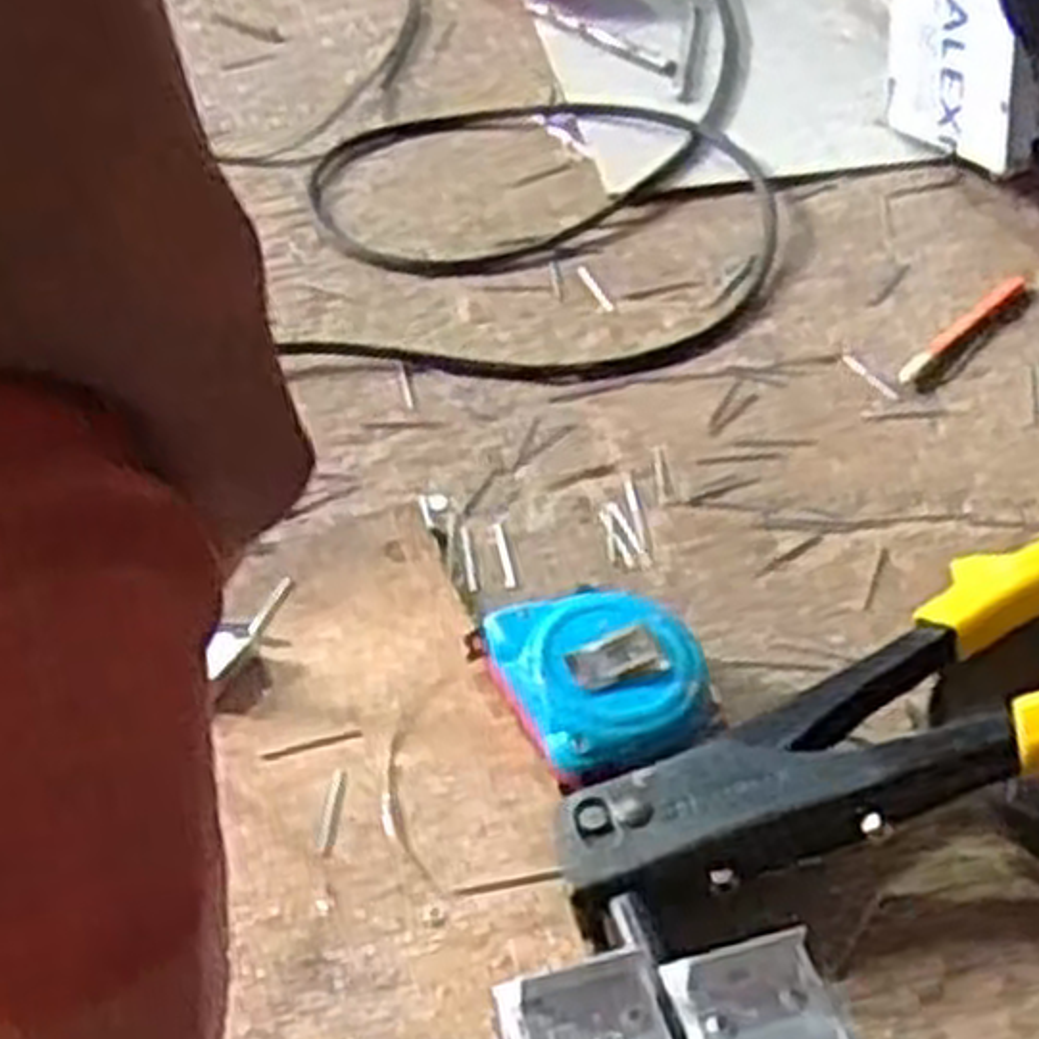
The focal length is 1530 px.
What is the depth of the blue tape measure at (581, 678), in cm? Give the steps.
Endpoints: (508, 706), (698, 640)
Real size ≈ 7.1 cm
Apparent size = √((698 - 508)² + (706 - 640)²) = 201 px
Depth = focal length × real size / apparent size = 1530 × 7.1 / 201 = 54.0 cm
